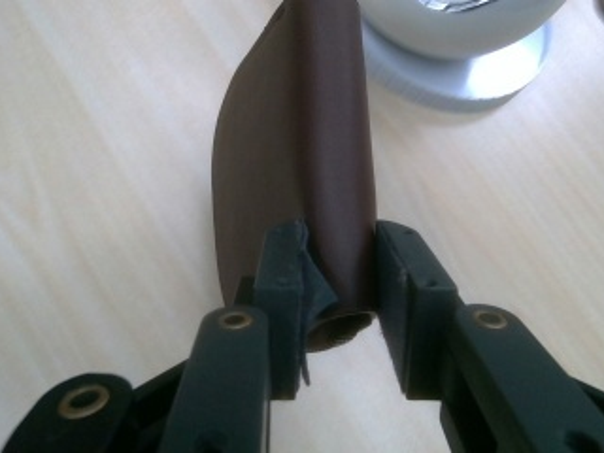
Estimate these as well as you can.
Input: Measure how far the pouch seen at (299, 170) and point (591, 342) are from each other. Roughly is fine.
Output: 24 cm
Input: Measure how far point (325, 140) and point (497, 240) are from each other. Roughly is fine.
Output: 19 cm
Input: Measure how far point (276, 255) and point (287, 342) are from each other. Roughly is fine.
Output: 2 cm
Input: Measure how far point (31, 301) and point (25, 53) are from each other. Roughly is fine.
Output: 13 cm
